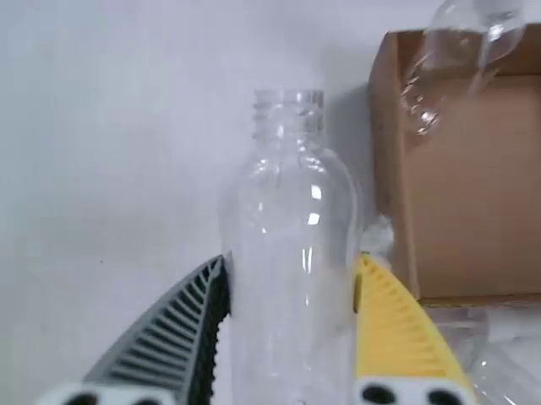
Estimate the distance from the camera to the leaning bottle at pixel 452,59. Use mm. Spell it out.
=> two hundred twenty-three millimetres
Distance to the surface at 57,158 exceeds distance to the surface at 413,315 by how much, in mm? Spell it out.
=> one hundred seventy-four millimetres
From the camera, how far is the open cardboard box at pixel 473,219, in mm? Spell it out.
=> two hundred fifty-two millimetres
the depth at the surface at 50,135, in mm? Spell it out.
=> two hundred seventy-six millimetres
